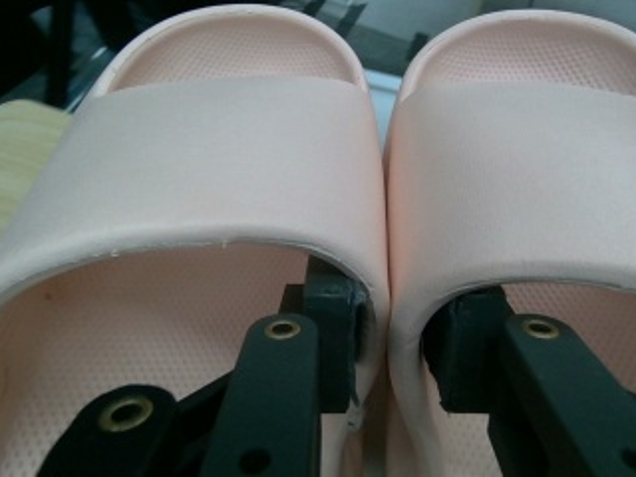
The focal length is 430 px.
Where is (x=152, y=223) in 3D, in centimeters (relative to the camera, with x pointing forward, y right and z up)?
(7.7, -2.9, 0.3)

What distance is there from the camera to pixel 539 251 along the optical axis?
68 millimetres

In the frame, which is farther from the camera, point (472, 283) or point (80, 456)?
point (472, 283)

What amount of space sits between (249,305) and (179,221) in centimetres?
8.7

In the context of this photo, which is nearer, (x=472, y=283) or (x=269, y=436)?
(x=269, y=436)

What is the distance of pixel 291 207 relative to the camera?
0.265 ft

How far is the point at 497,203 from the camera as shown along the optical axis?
3.04 inches

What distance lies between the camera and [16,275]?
0.259 ft

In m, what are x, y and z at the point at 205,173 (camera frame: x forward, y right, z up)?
(0.084, -0.021, 0.012)

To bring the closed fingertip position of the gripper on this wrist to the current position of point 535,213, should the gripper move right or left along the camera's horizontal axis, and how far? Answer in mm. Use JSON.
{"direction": "right", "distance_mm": 21}

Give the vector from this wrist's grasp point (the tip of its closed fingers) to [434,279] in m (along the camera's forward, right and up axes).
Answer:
(-0.035, 0.003, -0.001)

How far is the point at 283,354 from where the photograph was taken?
63 millimetres

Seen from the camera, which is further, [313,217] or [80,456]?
[313,217]

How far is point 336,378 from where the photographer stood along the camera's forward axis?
78 millimetres

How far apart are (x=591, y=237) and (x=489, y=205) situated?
0.018m

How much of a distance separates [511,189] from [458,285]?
0.021 m

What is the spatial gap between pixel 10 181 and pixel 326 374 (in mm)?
419

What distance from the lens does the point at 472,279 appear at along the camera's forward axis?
7.3 cm

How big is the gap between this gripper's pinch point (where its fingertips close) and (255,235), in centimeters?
4.5

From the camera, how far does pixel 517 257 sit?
6.9cm

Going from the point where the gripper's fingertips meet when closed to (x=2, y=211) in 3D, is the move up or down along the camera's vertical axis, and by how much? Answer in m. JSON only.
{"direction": "up", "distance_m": 0.029}

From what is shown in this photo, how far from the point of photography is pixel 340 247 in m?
0.079

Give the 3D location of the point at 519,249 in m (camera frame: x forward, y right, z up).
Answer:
(0.070, 0.034, -0.002)

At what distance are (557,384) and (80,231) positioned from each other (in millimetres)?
79

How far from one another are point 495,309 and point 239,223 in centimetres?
4.7
